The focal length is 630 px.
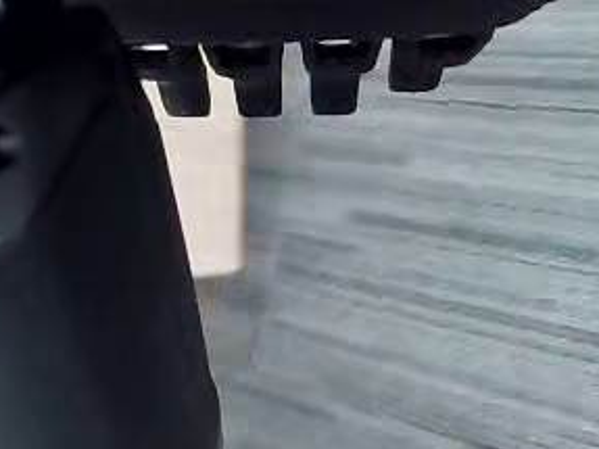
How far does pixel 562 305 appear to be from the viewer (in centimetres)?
59.2

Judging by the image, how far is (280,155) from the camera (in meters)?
0.710

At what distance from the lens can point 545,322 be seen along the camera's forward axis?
59.8cm

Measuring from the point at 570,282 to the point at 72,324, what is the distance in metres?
0.592

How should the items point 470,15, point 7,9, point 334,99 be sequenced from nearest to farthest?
point 7,9
point 470,15
point 334,99

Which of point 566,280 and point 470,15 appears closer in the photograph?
point 470,15

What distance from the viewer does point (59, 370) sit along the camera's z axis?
0.201 feet

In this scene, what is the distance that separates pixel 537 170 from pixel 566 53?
0.108 meters

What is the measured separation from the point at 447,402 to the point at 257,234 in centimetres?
26.8

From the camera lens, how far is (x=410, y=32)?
7.5 cm

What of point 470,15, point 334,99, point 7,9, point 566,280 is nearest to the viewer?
point 7,9

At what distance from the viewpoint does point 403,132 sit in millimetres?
649

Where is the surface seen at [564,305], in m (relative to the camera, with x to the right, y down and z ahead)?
(0.239, 0.073, 0.591)

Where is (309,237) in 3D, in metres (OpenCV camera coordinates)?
(0.011, 0.014, 0.697)

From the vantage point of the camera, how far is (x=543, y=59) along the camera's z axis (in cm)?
58.9

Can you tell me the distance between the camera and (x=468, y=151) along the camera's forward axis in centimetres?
62.1

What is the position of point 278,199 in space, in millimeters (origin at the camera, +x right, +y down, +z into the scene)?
(-24, -29, 712)

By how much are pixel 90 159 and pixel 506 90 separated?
23.54 inches

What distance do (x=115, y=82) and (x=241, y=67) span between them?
0.041 m

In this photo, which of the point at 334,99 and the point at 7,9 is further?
the point at 334,99

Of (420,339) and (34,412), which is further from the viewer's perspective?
(420,339)

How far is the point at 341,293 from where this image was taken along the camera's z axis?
682 mm

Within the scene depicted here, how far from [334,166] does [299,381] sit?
9.50 inches
